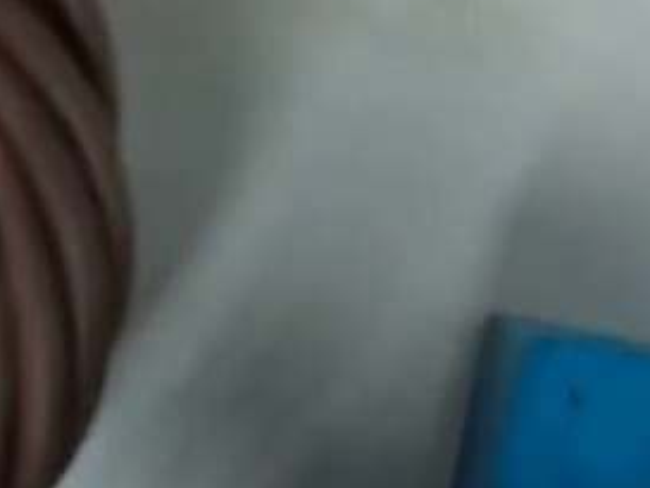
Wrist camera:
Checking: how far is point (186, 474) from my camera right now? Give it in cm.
~14.5 cm
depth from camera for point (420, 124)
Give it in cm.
~14.6 cm
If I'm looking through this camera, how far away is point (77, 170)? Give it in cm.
~8.7 cm
